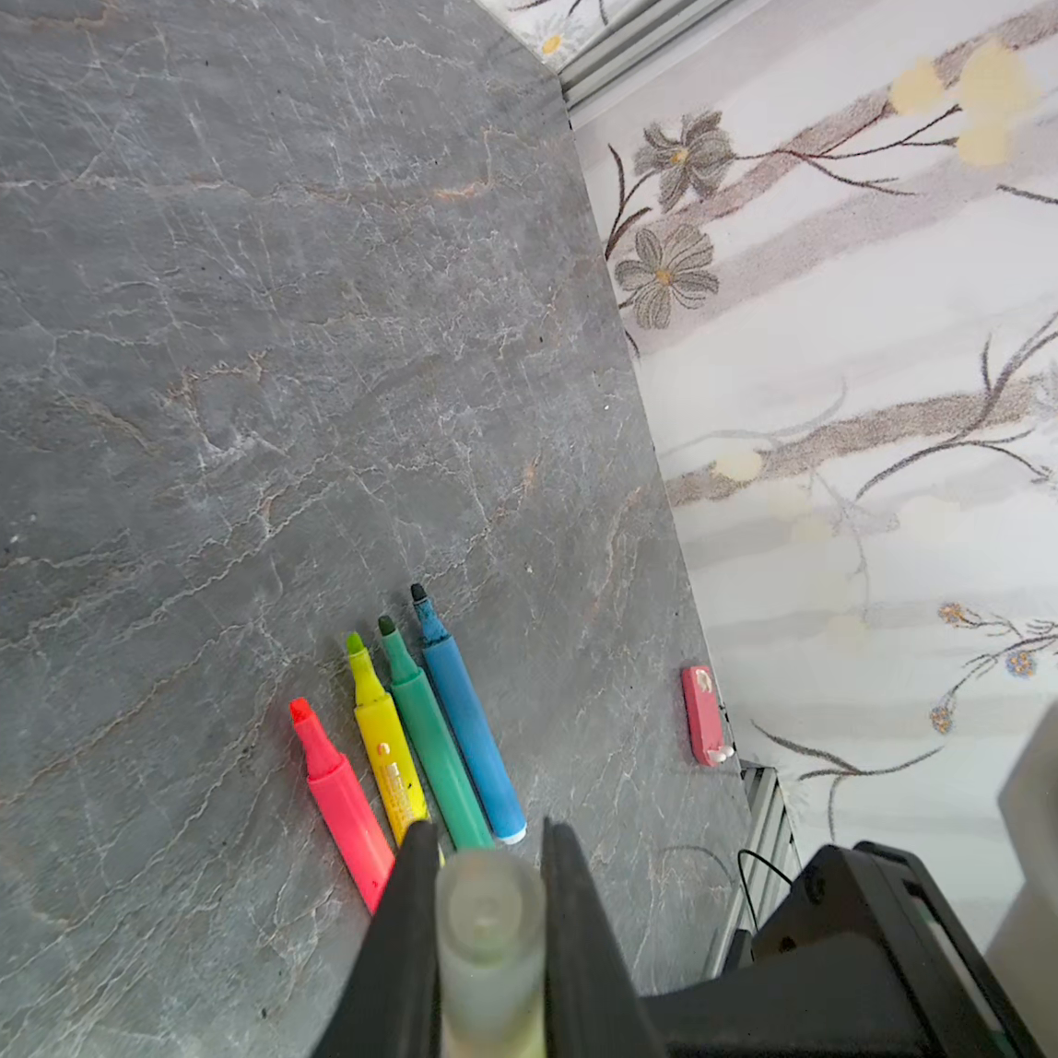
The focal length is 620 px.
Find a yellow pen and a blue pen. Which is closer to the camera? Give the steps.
Yellow pen: at (377, 718), depth ≈ 23.3 cm
Blue pen: at (445, 660), depth ≈ 27.0 cm
Depths: 23.3 < 27.0
Closer: yellow pen
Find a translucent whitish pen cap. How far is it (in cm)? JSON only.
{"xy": [487, 887], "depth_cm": 7.7}
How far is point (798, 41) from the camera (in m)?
0.566
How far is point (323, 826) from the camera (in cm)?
21.7
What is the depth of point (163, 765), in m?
0.180
